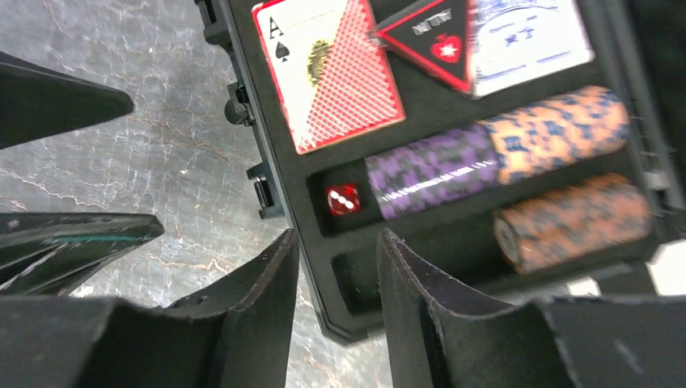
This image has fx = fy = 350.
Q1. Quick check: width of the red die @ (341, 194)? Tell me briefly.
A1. Somewhere near 0.019m.

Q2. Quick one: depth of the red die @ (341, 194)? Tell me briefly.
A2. Maybe 0.216m.

